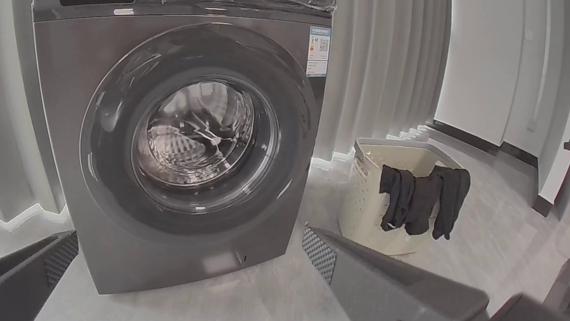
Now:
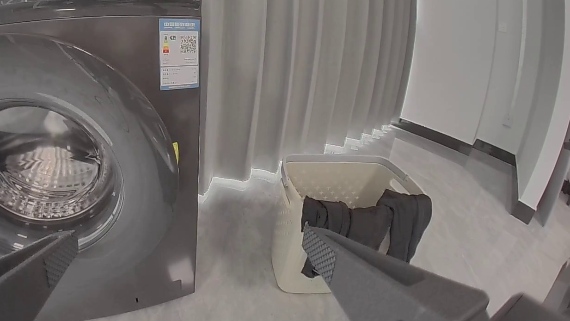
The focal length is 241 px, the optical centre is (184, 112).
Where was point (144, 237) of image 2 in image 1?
[281, 191]
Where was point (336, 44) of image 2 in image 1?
[384, 48]
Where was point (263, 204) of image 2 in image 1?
[324, 187]
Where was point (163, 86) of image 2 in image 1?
[308, 74]
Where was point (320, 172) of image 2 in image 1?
[381, 155]
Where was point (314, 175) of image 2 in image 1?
[377, 157]
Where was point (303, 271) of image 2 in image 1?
[383, 223]
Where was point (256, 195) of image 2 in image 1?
[317, 180]
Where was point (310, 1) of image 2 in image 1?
[366, 9]
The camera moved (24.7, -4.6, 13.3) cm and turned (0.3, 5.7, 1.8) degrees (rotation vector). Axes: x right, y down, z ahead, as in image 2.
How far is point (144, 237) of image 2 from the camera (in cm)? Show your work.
In image 1: (281, 191)
Lens distortion: too large to triangulate
Depth: about 39.9 cm
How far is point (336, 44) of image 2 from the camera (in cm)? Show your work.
In image 1: (384, 48)
Lens distortion: too large to triangulate
Depth: about 111.5 cm
